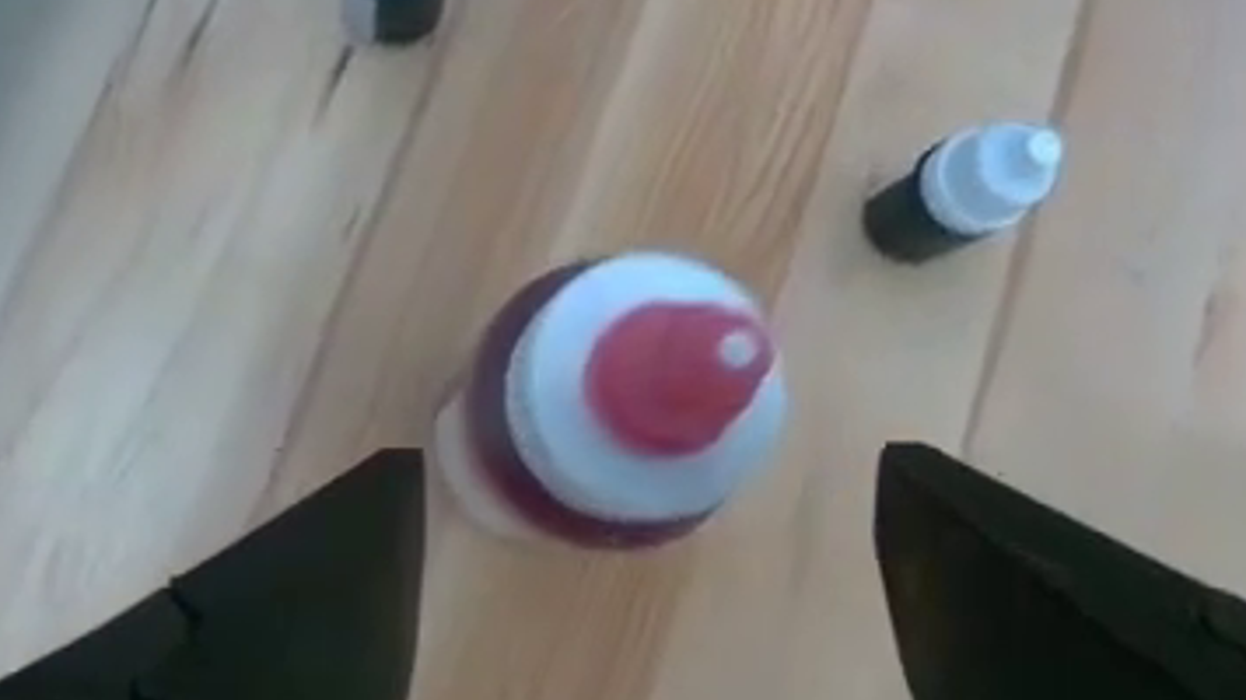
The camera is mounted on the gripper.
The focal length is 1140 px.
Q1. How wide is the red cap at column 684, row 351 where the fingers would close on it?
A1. 1.7 cm

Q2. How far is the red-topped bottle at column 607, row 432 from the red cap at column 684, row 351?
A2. 1.2 cm

